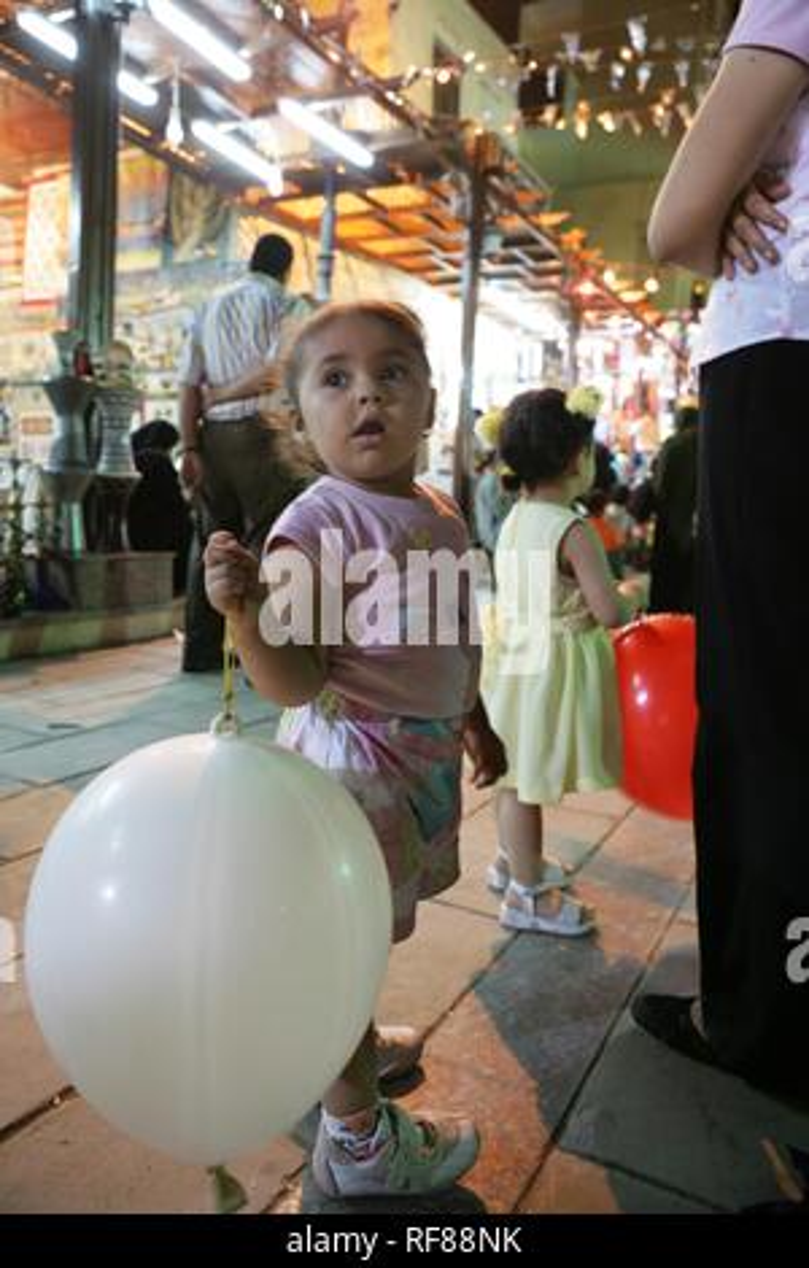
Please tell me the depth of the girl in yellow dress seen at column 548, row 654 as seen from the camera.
207 centimeters
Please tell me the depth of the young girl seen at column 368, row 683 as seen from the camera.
140 centimeters
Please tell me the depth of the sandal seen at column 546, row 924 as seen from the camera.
195 centimeters
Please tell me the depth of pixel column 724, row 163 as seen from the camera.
134 centimeters
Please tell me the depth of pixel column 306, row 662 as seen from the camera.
132 centimeters
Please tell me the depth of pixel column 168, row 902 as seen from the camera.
109 centimeters
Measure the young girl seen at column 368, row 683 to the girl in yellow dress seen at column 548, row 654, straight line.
72 centimeters
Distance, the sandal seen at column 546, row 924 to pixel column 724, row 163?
115 centimeters
